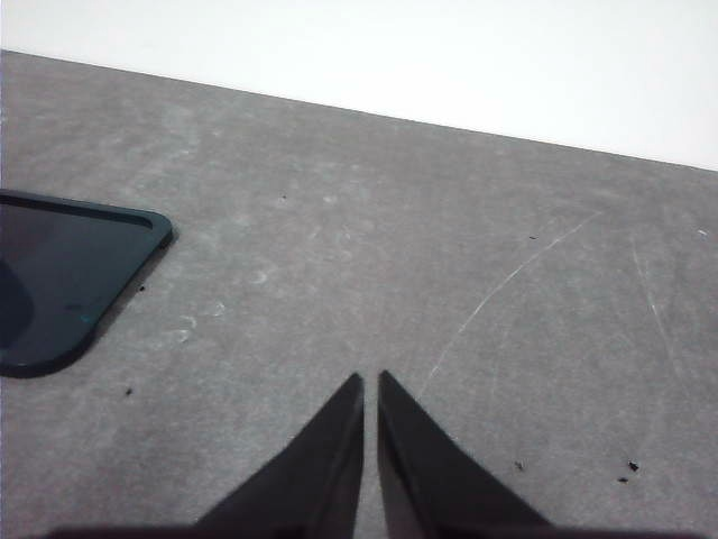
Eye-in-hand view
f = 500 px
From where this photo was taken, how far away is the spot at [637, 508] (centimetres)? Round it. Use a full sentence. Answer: In camera coordinates, the spot at [637, 508] has a depth of 24 cm.
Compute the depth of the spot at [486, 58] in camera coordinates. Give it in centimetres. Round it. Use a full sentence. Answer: The spot at [486, 58] lies at roughly 64 cm from the camera.
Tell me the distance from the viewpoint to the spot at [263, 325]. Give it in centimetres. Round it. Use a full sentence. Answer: The camera is separated from the spot at [263, 325] by 31 cm.
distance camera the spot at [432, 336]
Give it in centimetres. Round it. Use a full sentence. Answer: The distance between the lens and the spot at [432, 336] is 32 cm.
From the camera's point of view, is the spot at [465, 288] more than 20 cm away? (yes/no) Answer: Yes.
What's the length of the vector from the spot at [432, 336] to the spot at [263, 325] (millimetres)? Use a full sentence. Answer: distance from the spot at [432, 336] to the spot at [263, 325] is roughly 107 mm
